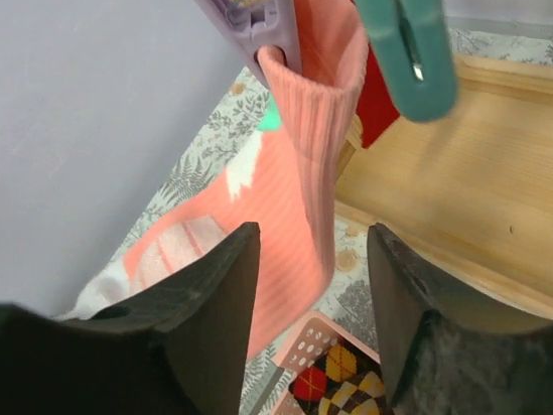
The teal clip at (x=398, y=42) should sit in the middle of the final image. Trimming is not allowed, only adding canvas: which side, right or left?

right

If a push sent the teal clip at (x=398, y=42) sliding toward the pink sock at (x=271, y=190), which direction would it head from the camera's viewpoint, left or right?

left

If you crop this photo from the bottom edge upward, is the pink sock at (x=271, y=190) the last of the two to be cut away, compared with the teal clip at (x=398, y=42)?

no

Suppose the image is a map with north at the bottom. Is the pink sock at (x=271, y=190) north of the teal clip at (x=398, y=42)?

yes

